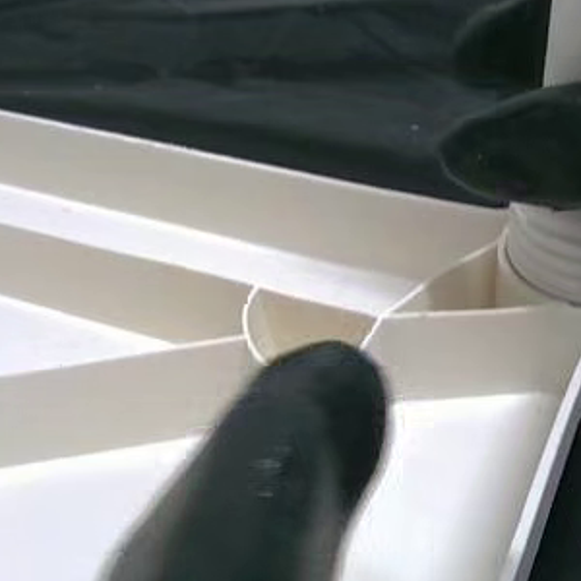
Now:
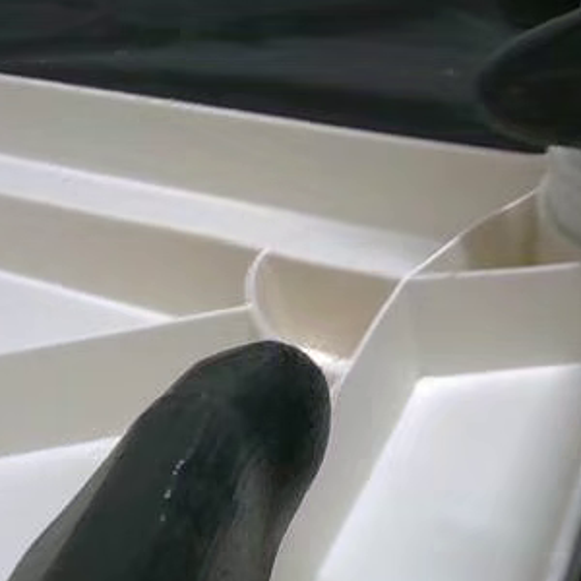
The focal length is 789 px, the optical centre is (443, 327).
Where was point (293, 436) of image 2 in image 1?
on the gripper
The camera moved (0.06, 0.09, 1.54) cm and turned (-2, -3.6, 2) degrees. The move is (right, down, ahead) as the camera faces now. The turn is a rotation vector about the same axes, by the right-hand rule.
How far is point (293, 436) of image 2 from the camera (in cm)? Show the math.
Same point in image 1: it moves with the camera, so can't triangulate
Estimated depth ≈ 8.8 cm
